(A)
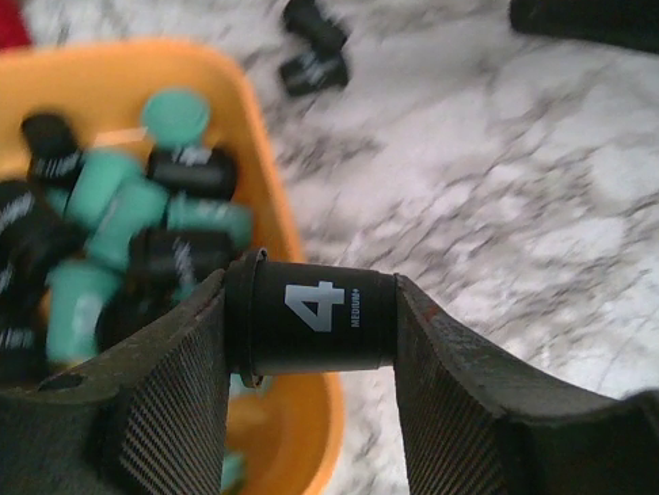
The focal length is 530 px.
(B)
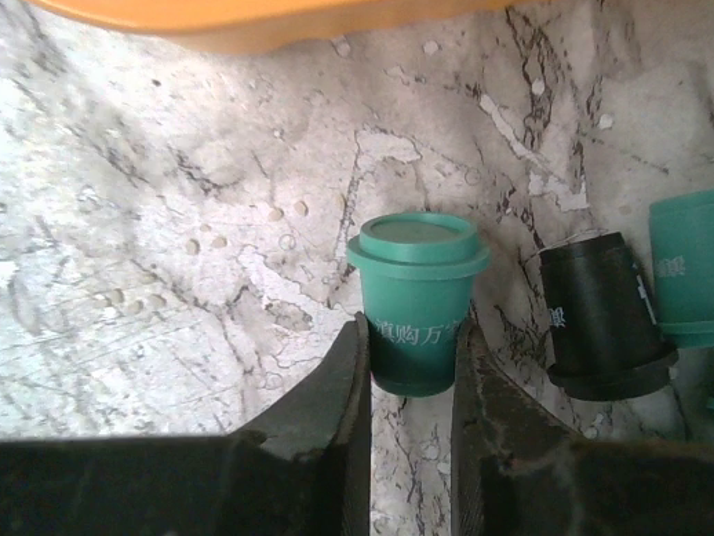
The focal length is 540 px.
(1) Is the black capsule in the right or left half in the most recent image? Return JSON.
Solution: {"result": "right"}
